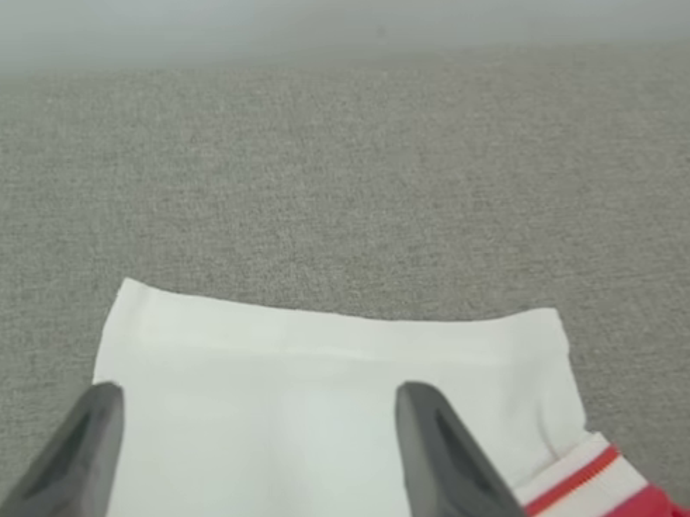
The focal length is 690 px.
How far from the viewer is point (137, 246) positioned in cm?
21.5

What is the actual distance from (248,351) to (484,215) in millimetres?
97

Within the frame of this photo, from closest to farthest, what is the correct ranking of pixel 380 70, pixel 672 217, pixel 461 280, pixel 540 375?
pixel 540 375, pixel 461 280, pixel 672 217, pixel 380 70

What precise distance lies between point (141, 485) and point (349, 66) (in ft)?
0.654

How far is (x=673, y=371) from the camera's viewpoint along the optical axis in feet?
0.684

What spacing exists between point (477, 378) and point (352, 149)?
10.3 centimetres

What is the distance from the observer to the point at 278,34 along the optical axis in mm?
404

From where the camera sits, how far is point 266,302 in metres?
0.205

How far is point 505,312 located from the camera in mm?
214

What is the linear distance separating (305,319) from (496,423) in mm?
60

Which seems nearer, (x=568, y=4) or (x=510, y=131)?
(x=510, y=131)

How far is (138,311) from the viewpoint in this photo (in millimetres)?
195

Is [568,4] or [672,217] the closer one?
[672,217]

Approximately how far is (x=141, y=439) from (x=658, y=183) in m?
0.200

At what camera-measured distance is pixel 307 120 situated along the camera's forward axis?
269 mm

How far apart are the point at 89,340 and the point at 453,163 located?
142mm

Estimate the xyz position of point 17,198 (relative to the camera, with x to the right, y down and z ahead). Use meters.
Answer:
(-0.111, -0.021, 0.225)

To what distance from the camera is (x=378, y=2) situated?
0.405 m

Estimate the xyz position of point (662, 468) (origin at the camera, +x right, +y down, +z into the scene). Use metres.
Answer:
(0.084, 0.056, 0.188)

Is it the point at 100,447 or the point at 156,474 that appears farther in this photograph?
the point at 156,474

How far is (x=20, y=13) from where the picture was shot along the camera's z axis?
0.349 metres

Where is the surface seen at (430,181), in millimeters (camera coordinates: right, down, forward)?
(29, -26, 250)

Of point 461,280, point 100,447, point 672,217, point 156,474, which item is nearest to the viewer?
point 100,447
